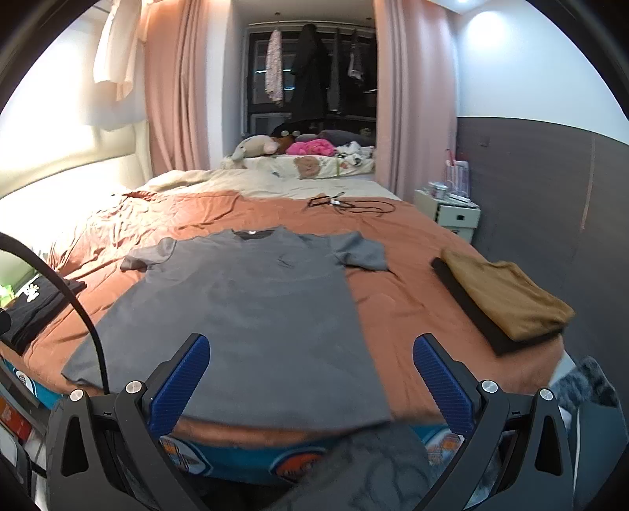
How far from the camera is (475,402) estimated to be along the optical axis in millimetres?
59

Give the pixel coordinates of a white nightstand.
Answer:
(452, 212)

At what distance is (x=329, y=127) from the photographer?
189.2 cm

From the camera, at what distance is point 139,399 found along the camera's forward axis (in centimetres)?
5.9

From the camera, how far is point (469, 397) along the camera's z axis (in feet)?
0.202

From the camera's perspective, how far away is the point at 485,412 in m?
0.053

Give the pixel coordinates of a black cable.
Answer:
[346,204]

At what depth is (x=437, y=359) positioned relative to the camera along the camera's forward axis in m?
0.086

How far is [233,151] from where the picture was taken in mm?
1738
